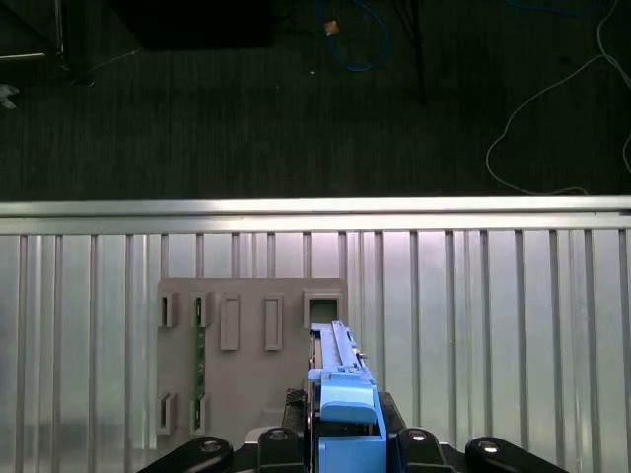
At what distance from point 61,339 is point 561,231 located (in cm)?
57.3

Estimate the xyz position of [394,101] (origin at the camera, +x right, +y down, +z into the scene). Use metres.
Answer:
(0.261, -0.463, 1.280)

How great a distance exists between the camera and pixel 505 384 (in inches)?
17.06

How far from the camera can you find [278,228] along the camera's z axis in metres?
0.433

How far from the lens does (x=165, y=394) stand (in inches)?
16.14

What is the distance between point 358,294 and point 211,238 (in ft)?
0.571

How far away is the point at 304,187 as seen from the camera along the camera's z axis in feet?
4.172

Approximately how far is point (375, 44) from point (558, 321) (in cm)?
113.2

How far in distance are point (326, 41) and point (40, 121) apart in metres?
0.974

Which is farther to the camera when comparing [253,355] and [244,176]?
[244,176]

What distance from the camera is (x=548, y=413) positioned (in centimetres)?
43.3

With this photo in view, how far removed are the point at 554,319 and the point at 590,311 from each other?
42 millimetres

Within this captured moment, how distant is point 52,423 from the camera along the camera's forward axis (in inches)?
16.69

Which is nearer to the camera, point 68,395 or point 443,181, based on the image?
point 68,395

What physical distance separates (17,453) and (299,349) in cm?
32.9

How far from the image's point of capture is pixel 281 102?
127.8 cm

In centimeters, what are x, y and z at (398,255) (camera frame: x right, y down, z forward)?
(9.3, 1.6, 43.6)

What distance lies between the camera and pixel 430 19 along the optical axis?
1.290m

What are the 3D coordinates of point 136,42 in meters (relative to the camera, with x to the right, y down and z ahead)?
(-0.593, -0.659, 1.280)

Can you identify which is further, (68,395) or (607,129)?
(607,129)

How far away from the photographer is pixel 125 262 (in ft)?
1.414
